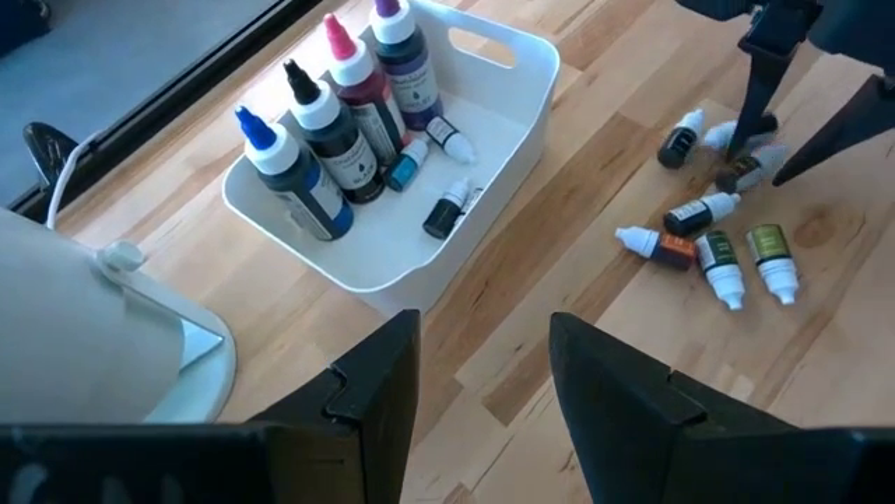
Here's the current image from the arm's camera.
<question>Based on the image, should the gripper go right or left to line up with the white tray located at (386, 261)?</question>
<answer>Left.</answer>
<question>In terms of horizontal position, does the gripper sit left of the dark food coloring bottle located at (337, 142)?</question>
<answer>No.</answer>
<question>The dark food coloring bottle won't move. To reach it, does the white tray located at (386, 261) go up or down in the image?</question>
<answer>Up.</answer>
